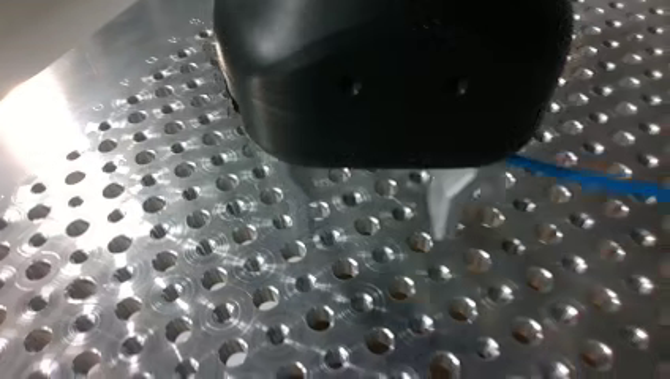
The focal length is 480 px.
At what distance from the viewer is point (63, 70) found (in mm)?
248

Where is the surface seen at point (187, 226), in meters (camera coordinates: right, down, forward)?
(-0.057, 0.008, 0.180)

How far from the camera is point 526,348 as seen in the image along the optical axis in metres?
0.145

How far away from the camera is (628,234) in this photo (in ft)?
0.554

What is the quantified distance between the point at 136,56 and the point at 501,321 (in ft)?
0.722

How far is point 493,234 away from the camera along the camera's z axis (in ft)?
0.562

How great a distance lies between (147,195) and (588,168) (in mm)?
174

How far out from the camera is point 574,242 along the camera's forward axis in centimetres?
16.8

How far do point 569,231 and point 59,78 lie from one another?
0.246 m

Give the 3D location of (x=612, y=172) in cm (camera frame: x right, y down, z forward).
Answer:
(10.5, -1.2, 18.7)

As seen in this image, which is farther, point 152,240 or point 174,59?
point 174,59

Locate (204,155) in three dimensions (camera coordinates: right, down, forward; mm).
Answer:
(-57, -21, 203)

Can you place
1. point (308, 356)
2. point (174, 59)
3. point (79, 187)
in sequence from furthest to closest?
point (174, 59) > point (79, 187) > point (308, 356)

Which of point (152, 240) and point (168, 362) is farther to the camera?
point (152, 240)

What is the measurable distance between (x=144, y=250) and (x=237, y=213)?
3.5cm

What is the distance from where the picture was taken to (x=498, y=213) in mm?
177

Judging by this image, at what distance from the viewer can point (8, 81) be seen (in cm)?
24.5

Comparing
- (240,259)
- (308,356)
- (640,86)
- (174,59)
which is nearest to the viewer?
(308,356)

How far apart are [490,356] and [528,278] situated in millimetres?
31

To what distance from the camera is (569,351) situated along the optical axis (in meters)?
0.144

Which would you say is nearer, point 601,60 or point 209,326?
point 209,326

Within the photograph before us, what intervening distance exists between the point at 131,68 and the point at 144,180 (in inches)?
3.24

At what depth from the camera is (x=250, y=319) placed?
0.155 m
